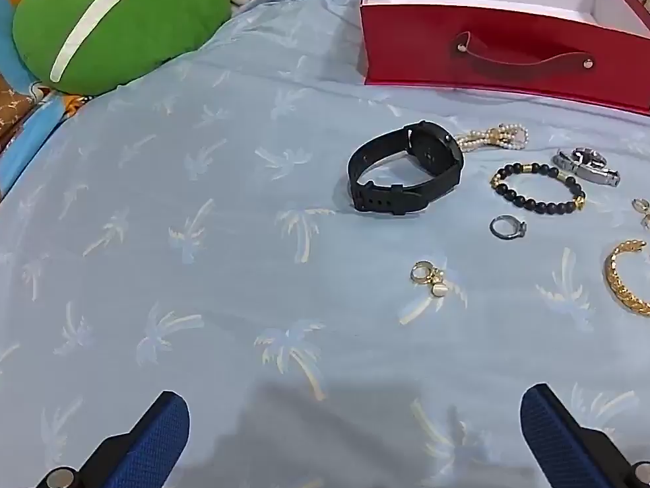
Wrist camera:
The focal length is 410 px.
open gripper how much for the black watch? Reply in plain English.
Something like 81 millimetres.
How far is the black watch from me, looking through this camera? Reply in plain English.
Roughly 274 millimetres.
Let me know the depth of the red box. Reply in plain English.
I'd estimate 307 millimetres.
